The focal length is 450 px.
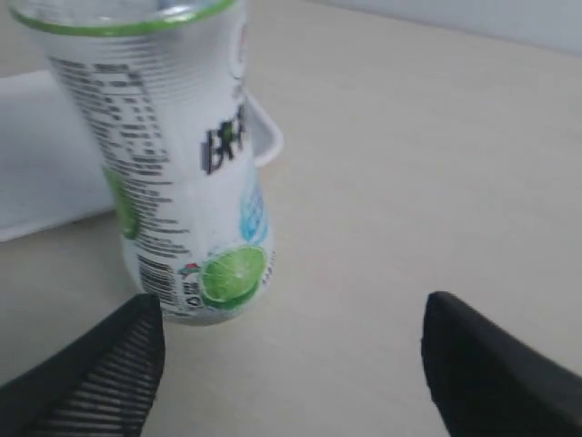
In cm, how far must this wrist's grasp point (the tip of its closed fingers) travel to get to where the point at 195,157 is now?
6.6

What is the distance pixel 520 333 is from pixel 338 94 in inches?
9.32

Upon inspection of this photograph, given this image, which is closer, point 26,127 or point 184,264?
point 184,264

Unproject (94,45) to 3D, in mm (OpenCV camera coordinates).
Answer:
(-52, -40, 119)

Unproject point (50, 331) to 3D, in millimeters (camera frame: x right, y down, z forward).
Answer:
(-118, 66, 224)

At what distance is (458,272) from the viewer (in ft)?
0.816

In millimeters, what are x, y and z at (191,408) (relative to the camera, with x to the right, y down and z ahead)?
(-19, 41, 89)

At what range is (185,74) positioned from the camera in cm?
13.1

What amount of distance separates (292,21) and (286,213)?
29.4 centimetres

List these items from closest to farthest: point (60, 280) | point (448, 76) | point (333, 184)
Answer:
point (60, 280) → point (333, 184) → point (448, 76)

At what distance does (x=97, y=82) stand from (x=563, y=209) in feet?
0.907

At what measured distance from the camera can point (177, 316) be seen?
0.697 ft

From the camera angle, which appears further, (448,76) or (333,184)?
(448,76)

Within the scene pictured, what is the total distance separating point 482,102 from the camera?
1.229 ft

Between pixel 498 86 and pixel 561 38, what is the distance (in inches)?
3.66

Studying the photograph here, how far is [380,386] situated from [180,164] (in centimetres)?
9.3

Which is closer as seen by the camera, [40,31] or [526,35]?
[40,31]

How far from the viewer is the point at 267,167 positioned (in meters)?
0.316

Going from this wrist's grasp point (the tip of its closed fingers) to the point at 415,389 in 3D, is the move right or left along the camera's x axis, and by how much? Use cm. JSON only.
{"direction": "right", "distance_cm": 2.1}

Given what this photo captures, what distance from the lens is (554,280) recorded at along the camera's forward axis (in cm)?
24.4

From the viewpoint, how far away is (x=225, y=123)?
152mm

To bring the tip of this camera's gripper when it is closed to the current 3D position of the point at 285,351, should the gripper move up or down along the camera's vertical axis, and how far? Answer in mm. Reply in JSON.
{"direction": "down", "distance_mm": 40}

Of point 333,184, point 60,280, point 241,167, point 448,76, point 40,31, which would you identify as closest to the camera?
point 40,31

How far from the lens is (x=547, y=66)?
41.5 cm

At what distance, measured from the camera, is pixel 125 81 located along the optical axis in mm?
128

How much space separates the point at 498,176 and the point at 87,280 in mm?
267

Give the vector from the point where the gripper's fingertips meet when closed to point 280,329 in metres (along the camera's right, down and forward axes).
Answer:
(-0.006, 0.031, 0.104)
